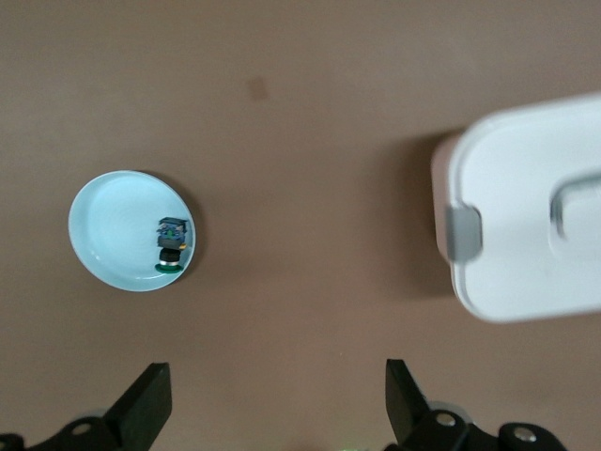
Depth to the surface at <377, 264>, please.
roughly 567 mm
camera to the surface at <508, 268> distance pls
roughly 405 mm
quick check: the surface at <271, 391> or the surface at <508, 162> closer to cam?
the surface at <508, 162>
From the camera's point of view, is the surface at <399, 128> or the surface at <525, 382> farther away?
the surface at <525, 382>
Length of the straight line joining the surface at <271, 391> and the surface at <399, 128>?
roughly 478 mm
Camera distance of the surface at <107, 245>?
roughly 554 mm
